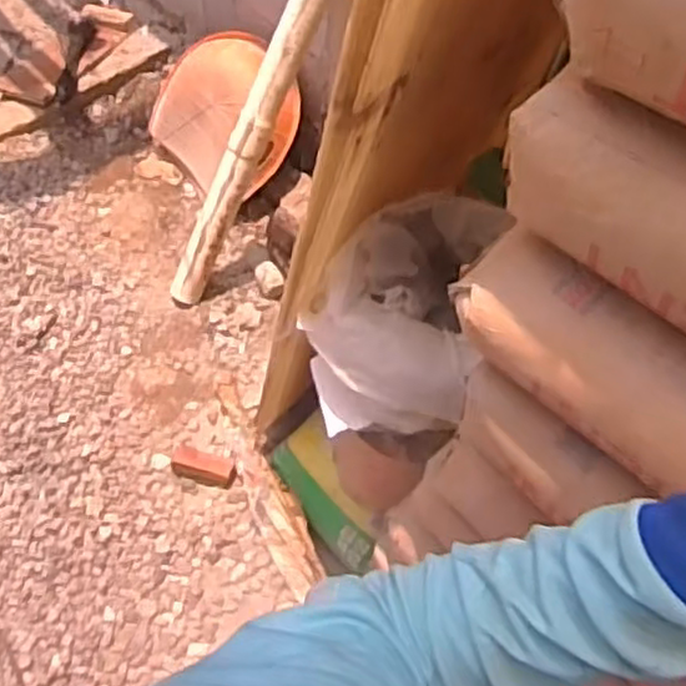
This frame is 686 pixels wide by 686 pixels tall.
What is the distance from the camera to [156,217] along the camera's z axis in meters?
2.170

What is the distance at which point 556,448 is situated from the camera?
0.745 metres

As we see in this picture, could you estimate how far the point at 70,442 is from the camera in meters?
1.667

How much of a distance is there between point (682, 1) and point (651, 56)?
0.126ft

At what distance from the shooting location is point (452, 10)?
792 millimetres

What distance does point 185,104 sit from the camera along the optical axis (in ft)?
6.892

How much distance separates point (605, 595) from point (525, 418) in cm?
42.9

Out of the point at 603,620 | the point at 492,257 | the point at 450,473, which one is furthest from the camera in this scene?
the point at 450,473

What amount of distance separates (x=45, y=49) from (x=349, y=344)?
198.1 centimetres

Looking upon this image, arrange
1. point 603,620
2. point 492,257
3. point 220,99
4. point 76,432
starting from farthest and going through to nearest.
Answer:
point 220,99
point 76,432
point 492,257
point 603,620

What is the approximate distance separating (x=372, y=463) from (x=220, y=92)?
110.0 centimetres

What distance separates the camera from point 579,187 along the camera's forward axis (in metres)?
0.583

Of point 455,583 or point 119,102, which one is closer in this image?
point 455,583

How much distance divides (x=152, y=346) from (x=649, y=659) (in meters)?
1.678

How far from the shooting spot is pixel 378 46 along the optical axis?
702 mm

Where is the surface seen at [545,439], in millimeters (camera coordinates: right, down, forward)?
(178, 85, 753)

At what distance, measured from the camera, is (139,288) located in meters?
2.005

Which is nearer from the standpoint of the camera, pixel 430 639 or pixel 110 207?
pixel 430 639

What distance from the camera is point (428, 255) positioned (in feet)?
3.917

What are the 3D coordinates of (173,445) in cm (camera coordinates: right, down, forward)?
(-36.5, 22.1, 175.0)

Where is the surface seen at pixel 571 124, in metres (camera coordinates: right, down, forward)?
(0.157, -0.152, 0.570)

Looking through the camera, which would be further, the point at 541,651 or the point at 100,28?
the point at 100,28

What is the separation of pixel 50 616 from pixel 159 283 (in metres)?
0.856
